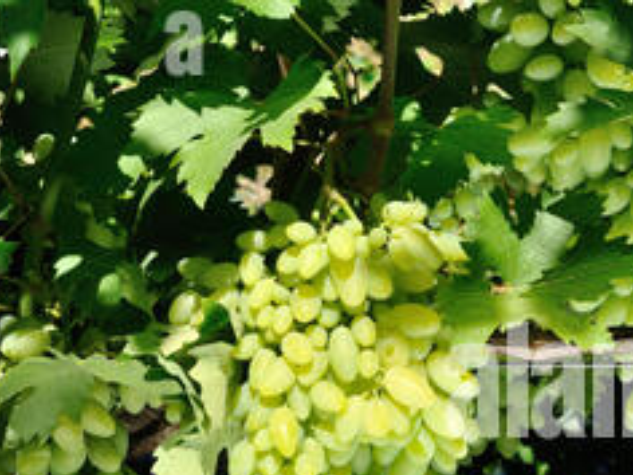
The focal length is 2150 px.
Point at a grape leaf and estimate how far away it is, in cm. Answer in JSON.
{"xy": [226, 124], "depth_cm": 122.1}
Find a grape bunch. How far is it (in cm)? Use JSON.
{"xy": [352, 428], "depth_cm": 121.4}
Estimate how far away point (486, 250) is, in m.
1.237
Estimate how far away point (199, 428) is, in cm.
126.6
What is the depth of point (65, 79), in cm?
129.6
